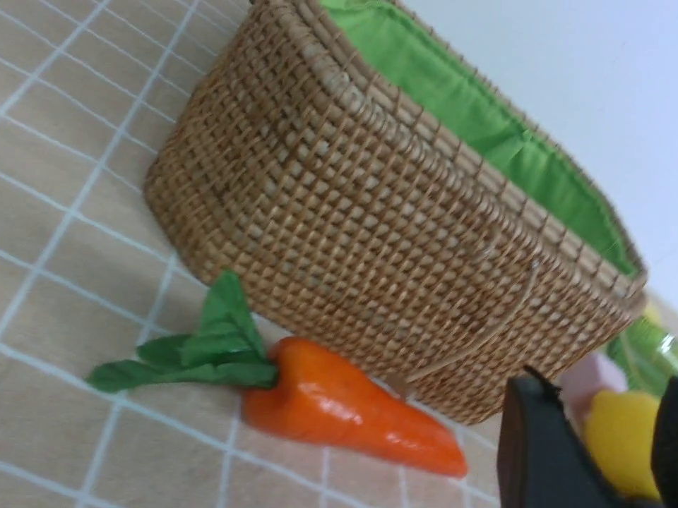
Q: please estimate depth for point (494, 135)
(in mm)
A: 422 millimetres
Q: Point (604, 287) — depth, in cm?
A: 31.3 centimetres
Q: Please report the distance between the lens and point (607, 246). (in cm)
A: 39.2 centimetres
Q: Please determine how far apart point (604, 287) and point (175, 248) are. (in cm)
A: 21.2 centimetres
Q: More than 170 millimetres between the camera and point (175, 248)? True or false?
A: True
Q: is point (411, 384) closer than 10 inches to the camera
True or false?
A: False
